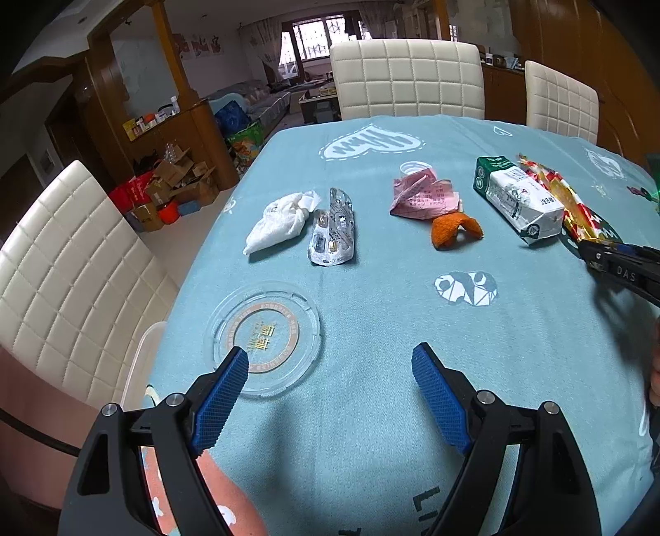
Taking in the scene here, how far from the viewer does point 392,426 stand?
121mm

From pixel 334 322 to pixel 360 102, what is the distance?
58.1cm

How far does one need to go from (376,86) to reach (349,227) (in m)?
0.520

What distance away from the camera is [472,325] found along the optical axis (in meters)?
0.149

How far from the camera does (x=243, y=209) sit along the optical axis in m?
0.291

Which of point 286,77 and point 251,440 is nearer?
point 251,440

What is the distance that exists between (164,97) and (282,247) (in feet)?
8.502

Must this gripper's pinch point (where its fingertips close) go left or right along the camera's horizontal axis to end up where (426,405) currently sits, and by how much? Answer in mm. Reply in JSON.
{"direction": "right", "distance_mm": 55}

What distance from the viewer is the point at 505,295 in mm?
156

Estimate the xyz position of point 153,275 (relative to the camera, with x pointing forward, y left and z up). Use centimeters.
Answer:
(49.8, 42.1, 1.2)

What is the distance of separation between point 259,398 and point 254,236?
0.137 m

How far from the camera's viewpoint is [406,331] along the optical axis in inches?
6.18

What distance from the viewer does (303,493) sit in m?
0.103

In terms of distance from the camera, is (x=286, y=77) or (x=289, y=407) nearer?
(x=289, y=407)

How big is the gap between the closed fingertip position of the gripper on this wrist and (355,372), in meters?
0.030

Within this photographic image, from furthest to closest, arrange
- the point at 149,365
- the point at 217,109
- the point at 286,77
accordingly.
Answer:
the point at 286,77 > the point at 217,109 > the point at 149,365

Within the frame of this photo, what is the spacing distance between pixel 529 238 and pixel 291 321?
21.4 cm

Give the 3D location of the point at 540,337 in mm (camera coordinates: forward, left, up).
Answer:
(129, -147, -40)

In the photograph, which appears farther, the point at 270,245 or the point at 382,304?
the point at 270,245

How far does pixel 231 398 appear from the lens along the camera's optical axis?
3.56 inches

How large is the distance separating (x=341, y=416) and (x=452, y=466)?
72mm

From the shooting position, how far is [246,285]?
8.22 inches

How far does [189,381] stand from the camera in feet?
0.518

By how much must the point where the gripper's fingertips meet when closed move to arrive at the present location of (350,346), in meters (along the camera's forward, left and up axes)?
(0.027, -0.013, -0.008)

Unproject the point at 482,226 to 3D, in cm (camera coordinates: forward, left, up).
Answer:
(20.4, -14.3, 5.1)

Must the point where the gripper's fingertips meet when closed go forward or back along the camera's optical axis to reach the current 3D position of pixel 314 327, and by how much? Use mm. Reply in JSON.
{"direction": "forward", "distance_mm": 41}

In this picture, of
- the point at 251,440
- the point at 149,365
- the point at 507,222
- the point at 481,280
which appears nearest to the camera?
the point at 251,440
